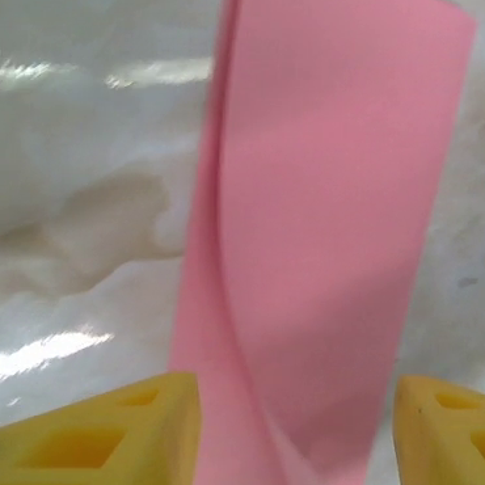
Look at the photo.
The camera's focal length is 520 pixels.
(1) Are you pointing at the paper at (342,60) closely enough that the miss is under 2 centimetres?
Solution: no
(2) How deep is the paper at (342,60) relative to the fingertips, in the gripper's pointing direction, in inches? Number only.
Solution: 3.5
